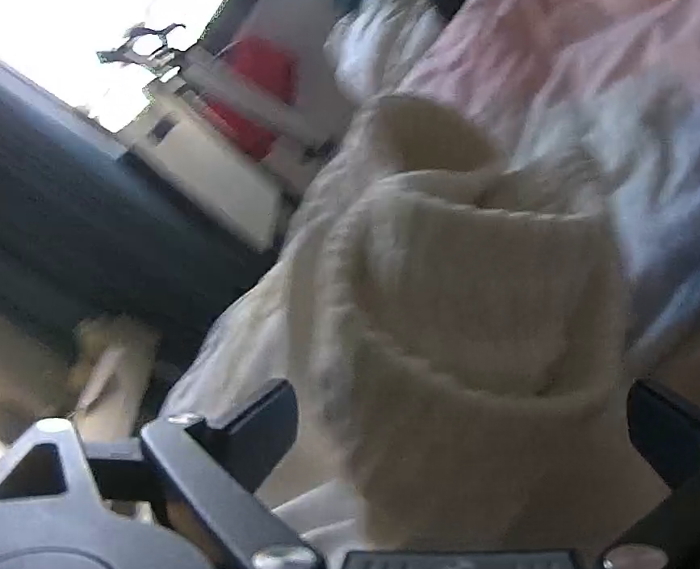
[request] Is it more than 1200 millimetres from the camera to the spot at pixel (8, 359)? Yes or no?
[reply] yes
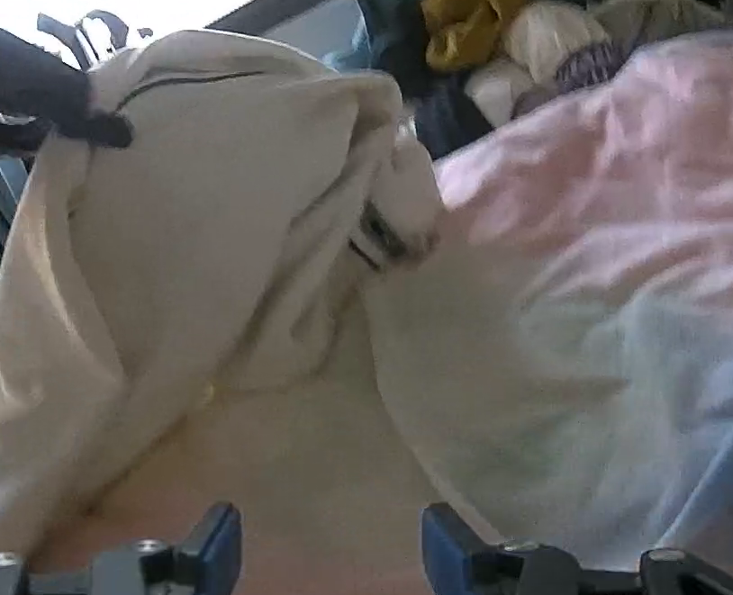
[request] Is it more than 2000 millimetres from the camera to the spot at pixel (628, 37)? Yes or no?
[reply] no
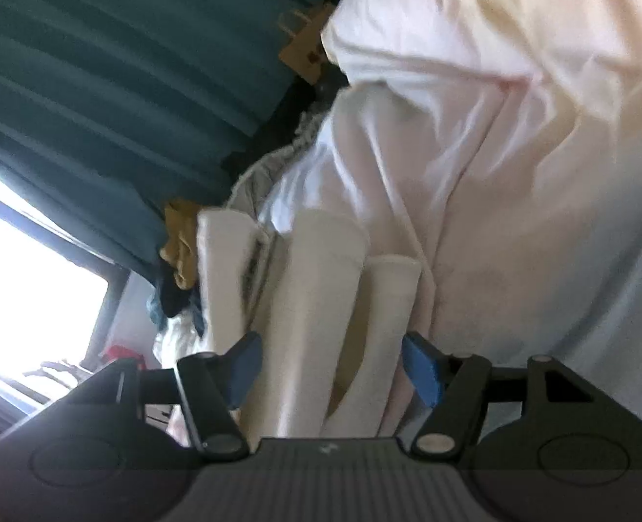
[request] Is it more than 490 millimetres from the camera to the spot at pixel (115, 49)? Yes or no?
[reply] yes
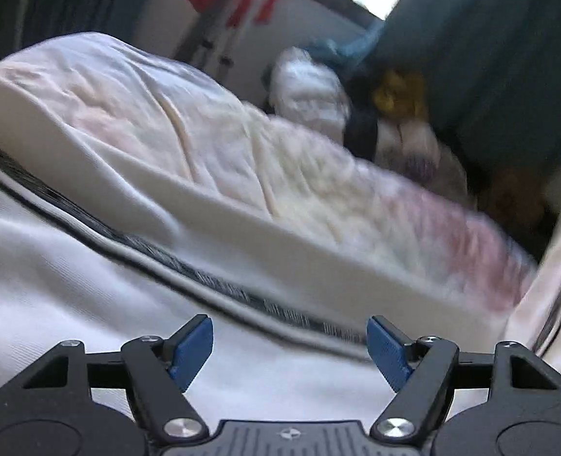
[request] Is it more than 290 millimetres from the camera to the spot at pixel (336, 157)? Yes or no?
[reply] yes
